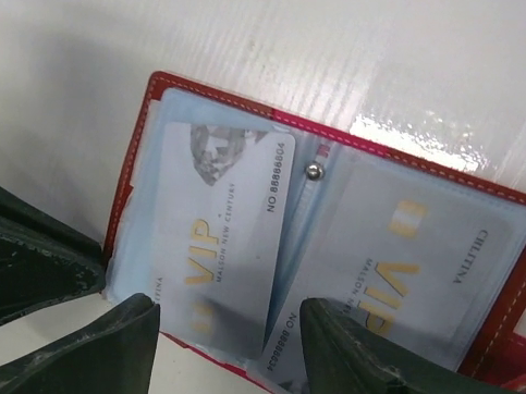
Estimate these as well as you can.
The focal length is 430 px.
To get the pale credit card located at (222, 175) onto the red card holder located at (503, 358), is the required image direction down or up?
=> down
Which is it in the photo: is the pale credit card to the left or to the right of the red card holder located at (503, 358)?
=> left
